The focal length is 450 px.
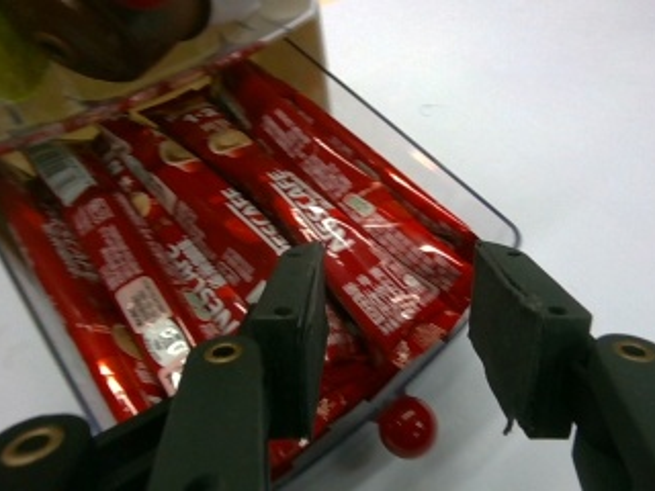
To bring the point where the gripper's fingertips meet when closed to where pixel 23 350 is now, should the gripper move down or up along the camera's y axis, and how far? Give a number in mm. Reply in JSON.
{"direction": "down", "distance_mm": 38}

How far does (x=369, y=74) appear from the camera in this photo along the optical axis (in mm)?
331

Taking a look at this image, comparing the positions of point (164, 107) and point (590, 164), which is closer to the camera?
point (164, 107)

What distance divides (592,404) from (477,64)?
1.030ft

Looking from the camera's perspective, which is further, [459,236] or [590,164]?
[590,164]

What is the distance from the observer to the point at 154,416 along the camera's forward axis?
0.214 feet

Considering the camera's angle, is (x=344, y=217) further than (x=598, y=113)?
No

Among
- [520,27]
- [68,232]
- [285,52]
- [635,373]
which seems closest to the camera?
[635,373]

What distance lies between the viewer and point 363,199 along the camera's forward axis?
150 millimetres

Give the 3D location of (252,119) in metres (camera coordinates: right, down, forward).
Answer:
(-0.029, -0.050, 0.179)

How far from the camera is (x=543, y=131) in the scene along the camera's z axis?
25.8 centimetres

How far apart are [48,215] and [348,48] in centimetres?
28.3

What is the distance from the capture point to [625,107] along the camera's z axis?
0.27 metres

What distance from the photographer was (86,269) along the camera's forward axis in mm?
144

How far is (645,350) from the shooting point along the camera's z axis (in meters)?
0.06

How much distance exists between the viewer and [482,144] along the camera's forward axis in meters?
0.26

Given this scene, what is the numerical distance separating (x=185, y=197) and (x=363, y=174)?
6.2 centimetres

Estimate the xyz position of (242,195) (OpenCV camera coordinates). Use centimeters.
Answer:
(-2.9, -1.8, 15.8)

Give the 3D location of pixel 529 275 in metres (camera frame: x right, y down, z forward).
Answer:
(0.039, 0.006, 0.082)

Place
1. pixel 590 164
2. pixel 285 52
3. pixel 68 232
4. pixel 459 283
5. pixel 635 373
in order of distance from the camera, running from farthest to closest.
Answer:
pixel 590 164 → pixel 285 52 → pixel 68 232 → pixel 459 283 → pixel 635 373

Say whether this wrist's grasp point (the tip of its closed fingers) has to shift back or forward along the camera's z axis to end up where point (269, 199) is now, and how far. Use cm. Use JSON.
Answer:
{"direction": "forward", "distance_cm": 4.2}

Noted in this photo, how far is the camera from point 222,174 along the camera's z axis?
0.542 feet

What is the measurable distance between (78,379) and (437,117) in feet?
0.79

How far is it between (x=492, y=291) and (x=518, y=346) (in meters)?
0.01

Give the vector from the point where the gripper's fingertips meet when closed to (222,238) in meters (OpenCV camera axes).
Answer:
(-0.053, -0.010, 0.035)

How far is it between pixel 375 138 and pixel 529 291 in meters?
0.21

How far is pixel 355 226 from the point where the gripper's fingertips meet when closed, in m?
0.04
